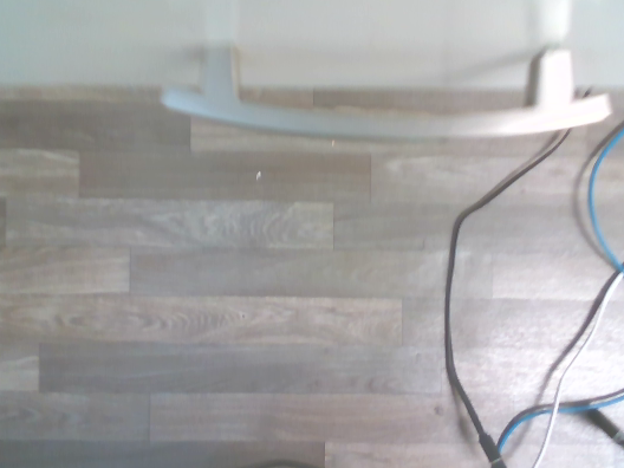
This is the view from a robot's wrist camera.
Q: What depth would a depth sensor at the camera report for pixel (440, 358)? Reply in plain English.
A: Maybe 986 mm.
Q: What depth would a depth sensor at the camera report for pixel (59, 436)? Reply in plain English.
A: Maybe 995 mm.
Q: What depth would a depth sensor at the camera report for pixel (472, 254)? Reply in plain English.
A: Maybe 981 mm.
